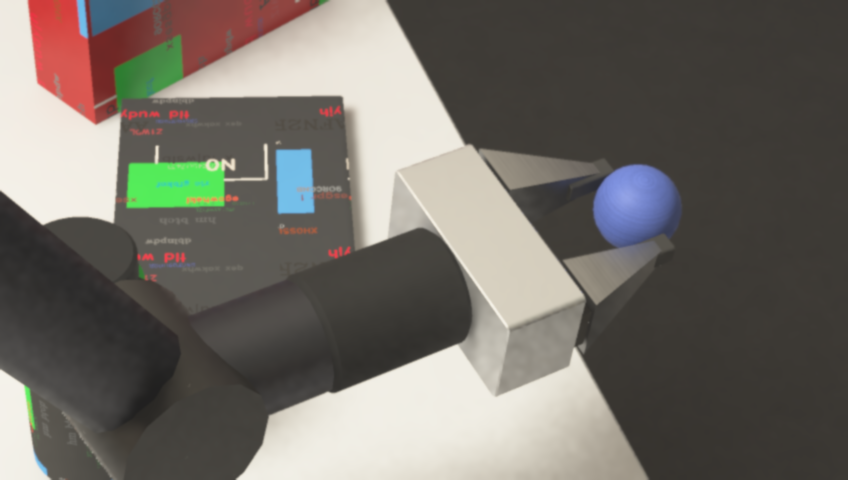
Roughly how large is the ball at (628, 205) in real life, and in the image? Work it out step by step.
Real size ≈ 3.8 cm
Edge pixels: (594, 212), (679, 196)
Apparent size = √((679 − 594)² + (212 − 196)²) = 86 px
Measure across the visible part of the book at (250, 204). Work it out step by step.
Real size ≈ 13.5 cm
Edge pixels: (115, 206), (350, 203)
Apparent size = √((350 − 115)² + (206 − 203)²) = 235 px
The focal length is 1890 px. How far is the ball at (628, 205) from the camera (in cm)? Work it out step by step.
Distance = focal length × real size / apparent size = 1890 × 3.8 / 86 = 83.5 cm
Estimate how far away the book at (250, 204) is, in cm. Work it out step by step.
Distance = focal length × real size / apparent size = 1890 × 13.5 / 235 = 108.6 cm
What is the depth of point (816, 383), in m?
2.232
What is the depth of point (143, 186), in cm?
110.3
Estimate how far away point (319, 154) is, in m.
1.132
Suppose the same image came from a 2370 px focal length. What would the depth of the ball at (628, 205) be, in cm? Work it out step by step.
Distance = focal length × real size / apparent size = 2370 × 3.8 / 86 = 104.7 cm
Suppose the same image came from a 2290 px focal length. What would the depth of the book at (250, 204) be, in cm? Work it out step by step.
Distance = focal length × real size / apparent size = 2290 × 13.5 / 235 = 131.6 cm
